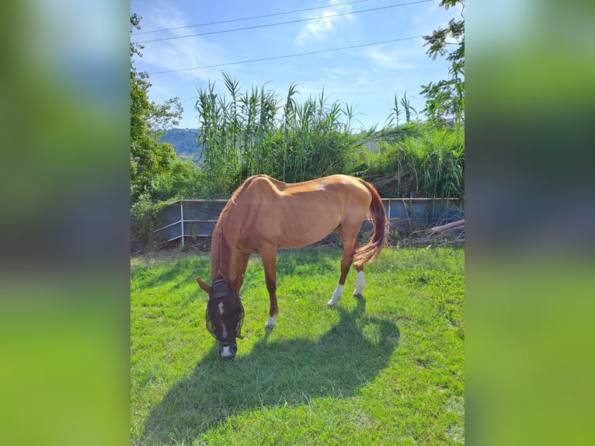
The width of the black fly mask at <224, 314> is 0.33 meters.
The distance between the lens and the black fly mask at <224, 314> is 2.86 meters.
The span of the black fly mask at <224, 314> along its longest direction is 0.58 meters.
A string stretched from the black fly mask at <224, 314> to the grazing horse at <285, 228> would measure 1.01 meters.
